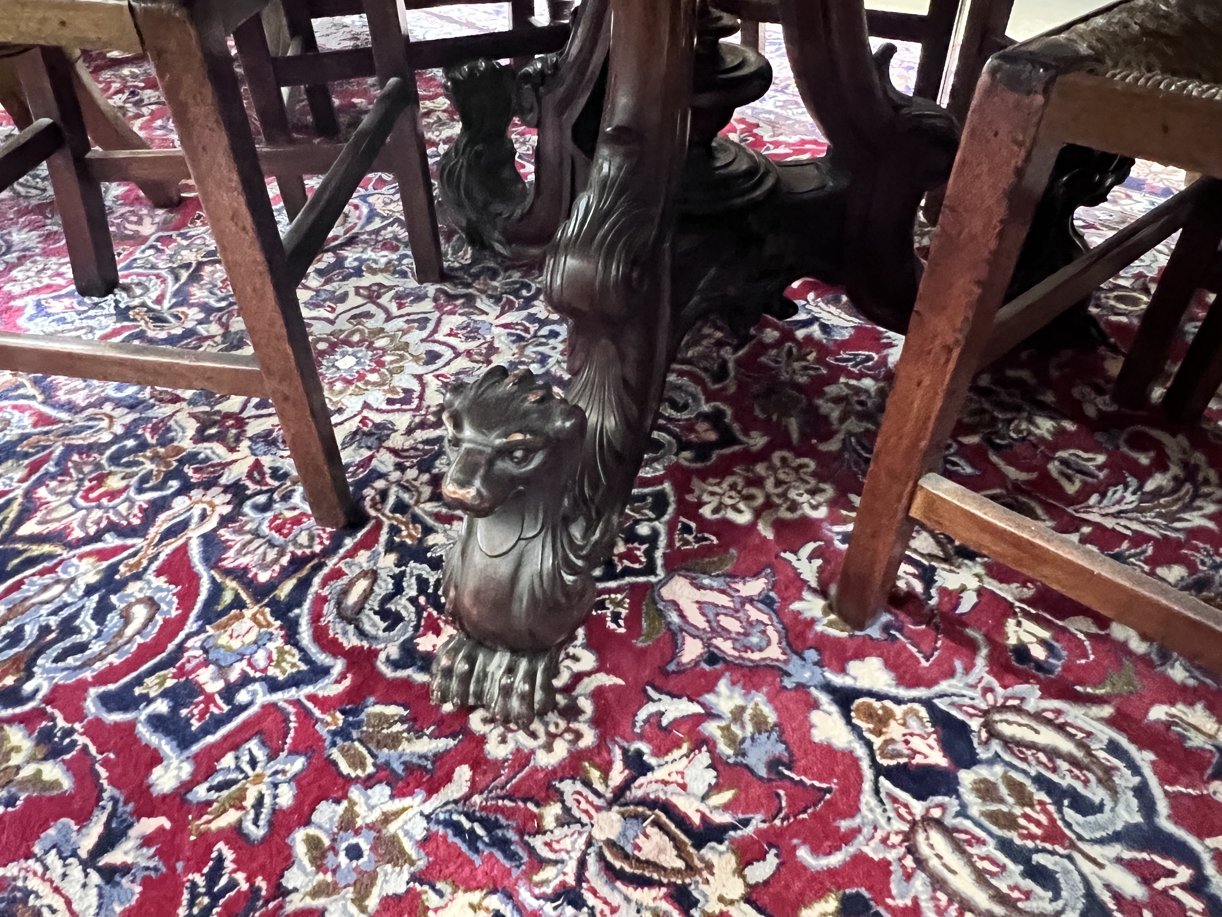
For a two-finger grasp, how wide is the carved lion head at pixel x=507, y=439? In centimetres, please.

9.4 centimetres or so.

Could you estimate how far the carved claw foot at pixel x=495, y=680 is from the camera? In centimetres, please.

Its depth is about 79.7 centimetres.

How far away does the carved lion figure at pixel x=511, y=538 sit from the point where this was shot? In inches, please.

30.5 inches or so.

